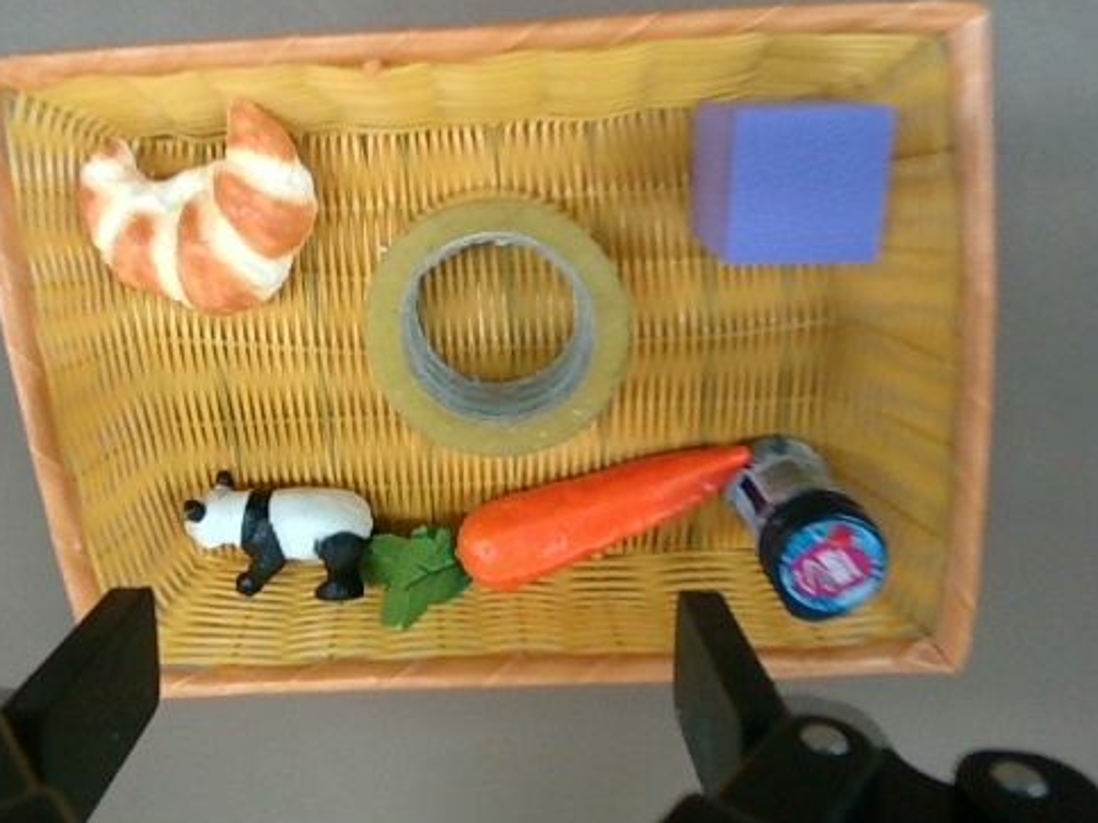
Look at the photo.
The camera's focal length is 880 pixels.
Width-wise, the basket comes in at 11 inches.
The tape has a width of 4 inches.
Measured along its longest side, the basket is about 16 inches.
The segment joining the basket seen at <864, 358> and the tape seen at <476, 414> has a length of 7 inches.
